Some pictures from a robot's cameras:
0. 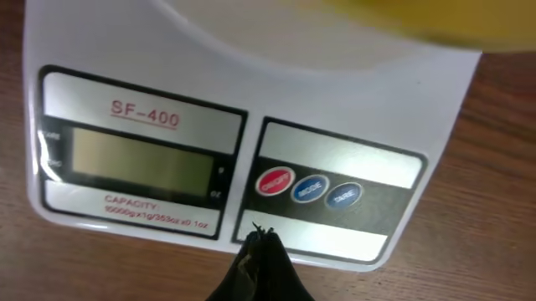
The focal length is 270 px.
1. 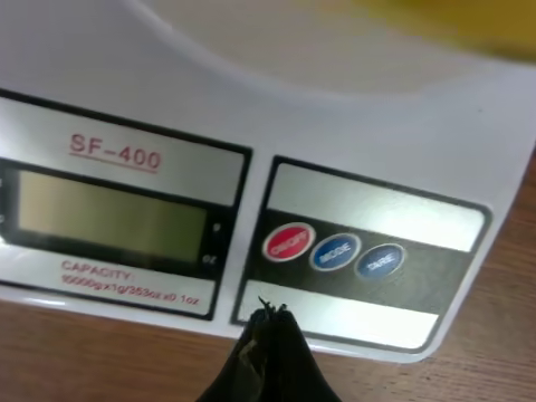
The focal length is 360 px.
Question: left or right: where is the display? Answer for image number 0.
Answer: left

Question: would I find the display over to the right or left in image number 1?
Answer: left

